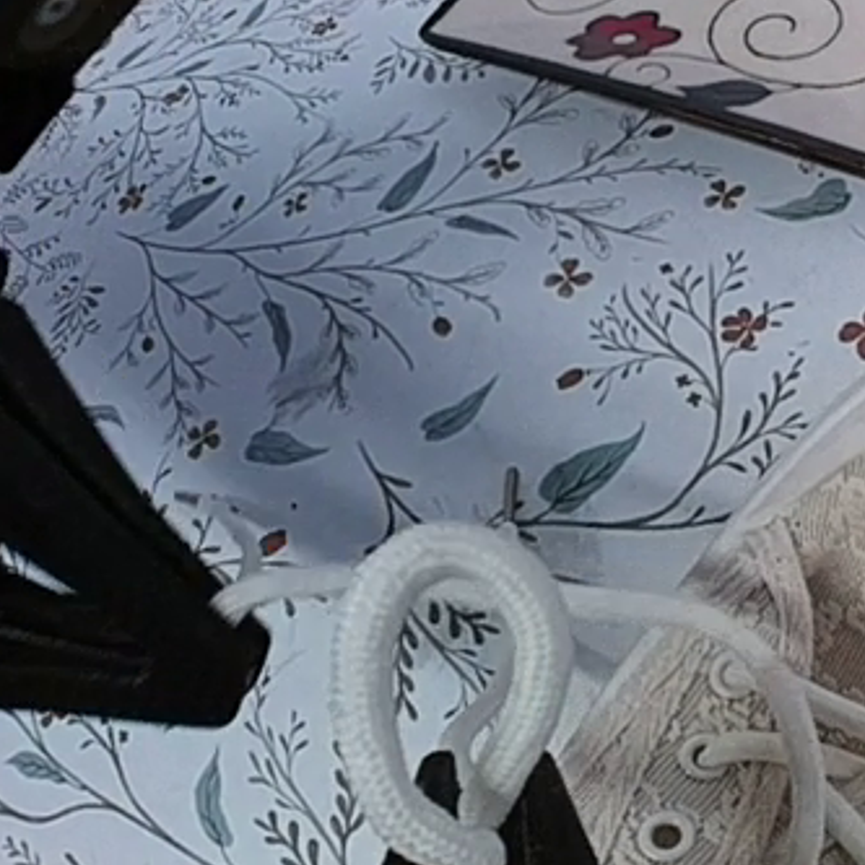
1. Suppose a robot drags the shoe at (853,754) a little to the right. Relative to the image, is that toward the centre or away from the centre? Return JSON.
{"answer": "away from the centre"}
2. Which side of the image centre has room free of the shoe, right or left? Return JSON.
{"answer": "left"}
